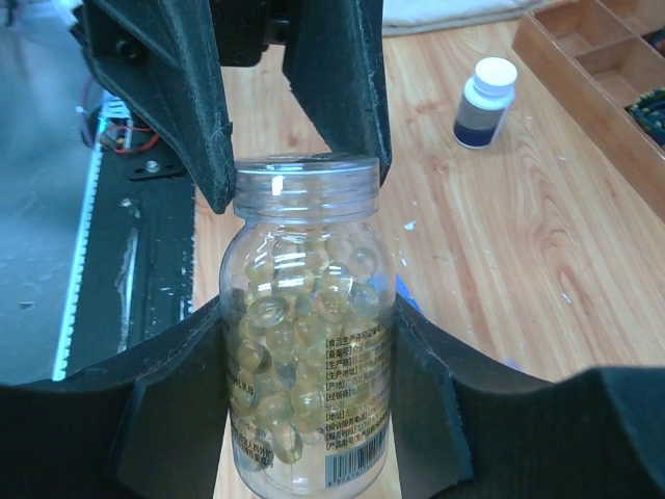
Prompt: What does the vial near (488,96) measure across (metres)?
Response: Approximately 0.048 metres.

Prompt: What would the vial near (488,96) measure tip to tip (metres)?
Response: Approximately 0.093 metres.

Prompt: how far away is the wooden grid tray near (574,61) from the white cap near (495,75)
[metres]
Response: Approximately 0.130 metres.

Prompt: What would you say the width of the white cap near (495,75) is (metres)?
Response: Approximately 0.041 metres.

Prompt: I'd like the distance from the camera to the vial near (488,96). [metres]
Response: Approximately 0.395 metres.

